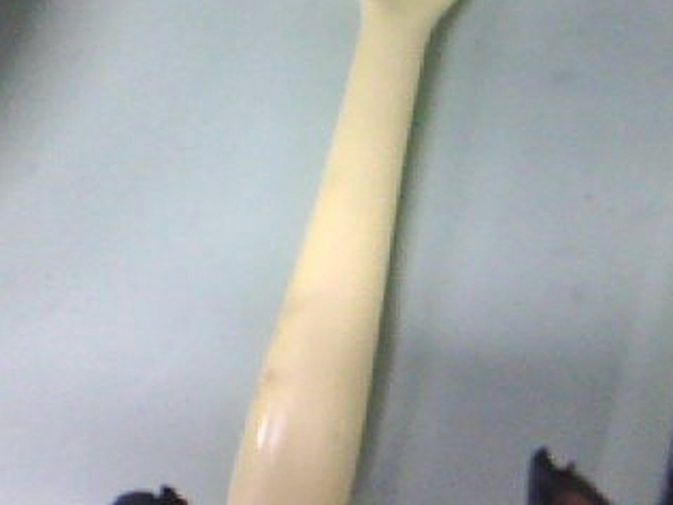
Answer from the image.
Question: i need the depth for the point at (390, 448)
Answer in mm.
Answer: roughly 203 millimeters

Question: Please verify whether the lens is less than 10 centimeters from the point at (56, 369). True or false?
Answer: false

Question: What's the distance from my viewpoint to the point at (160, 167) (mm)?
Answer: roughly 206 millimeters

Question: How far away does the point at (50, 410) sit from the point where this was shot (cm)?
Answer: roughly 20.5 centimeters

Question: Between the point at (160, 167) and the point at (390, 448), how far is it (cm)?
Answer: roughly 7.1 centimeters

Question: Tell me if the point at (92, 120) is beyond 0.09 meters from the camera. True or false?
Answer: true

